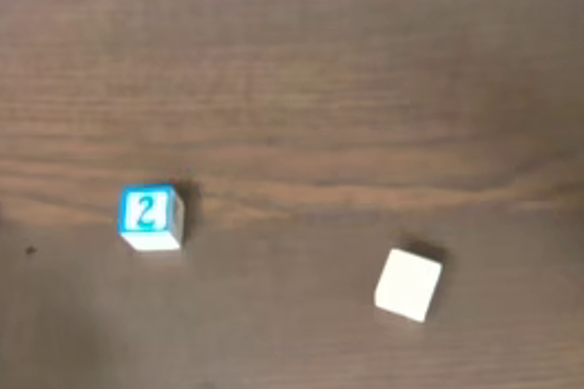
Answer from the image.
1 centimetre wide hole, the blue-bordered block pass or not No.
distance from camera to the blue-bordered block? Roughly is fine. Spell it out. Forty-two centimetres.
